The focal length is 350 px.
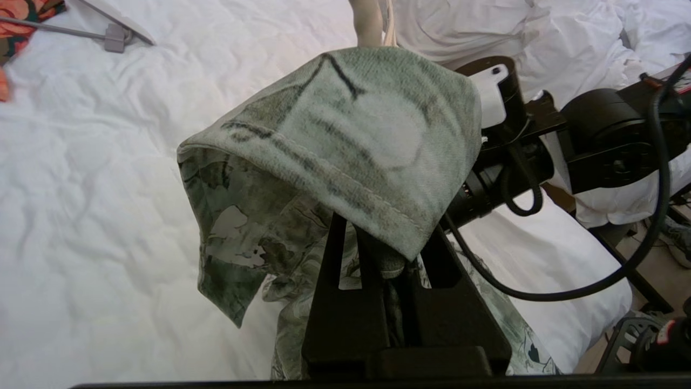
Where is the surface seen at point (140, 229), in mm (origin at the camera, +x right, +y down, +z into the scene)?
(-272, 38, 458)

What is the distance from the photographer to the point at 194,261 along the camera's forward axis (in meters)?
0.451

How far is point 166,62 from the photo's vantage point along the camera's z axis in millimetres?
616

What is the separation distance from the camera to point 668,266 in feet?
4.734

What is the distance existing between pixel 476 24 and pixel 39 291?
1.206 metres

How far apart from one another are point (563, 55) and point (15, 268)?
4.248 feet

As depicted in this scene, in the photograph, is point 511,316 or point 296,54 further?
point 296,54

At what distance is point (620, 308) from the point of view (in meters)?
0.585

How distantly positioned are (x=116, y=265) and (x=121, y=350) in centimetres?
10.6

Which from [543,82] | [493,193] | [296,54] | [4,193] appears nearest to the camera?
[493,193]

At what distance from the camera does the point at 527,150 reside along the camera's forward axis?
0.257m

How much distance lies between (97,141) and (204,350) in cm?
34.9

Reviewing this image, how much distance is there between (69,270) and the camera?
0.415 metres

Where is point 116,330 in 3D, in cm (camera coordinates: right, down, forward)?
(-25.8, 14.5, 38.7)

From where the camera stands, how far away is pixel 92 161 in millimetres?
493

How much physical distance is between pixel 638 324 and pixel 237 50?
33.76 inches

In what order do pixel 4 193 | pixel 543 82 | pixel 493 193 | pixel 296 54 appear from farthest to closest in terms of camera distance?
1. pixel 543 82
2. pixel 296 54
3. pixel 4 193
4. pixel 493 193

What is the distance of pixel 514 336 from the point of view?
17.62 inches

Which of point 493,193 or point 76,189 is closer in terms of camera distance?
point 493,193

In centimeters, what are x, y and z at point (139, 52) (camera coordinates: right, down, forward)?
(-36.8, -26.5, 61.4)

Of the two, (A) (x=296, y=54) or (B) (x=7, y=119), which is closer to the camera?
(B) (x=7, y=119)

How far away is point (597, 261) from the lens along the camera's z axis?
0.585 meters

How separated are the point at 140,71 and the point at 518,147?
0.613 meters
